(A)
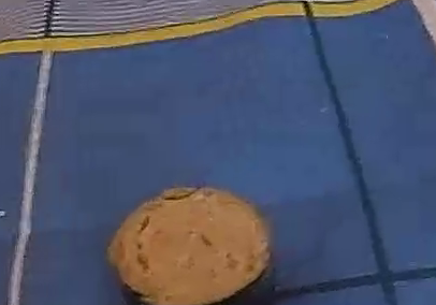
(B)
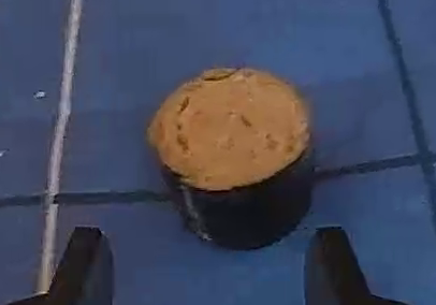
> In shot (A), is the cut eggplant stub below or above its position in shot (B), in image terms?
Below
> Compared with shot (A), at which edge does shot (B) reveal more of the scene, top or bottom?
Bottom
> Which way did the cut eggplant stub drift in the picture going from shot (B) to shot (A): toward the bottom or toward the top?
Toward the bottom
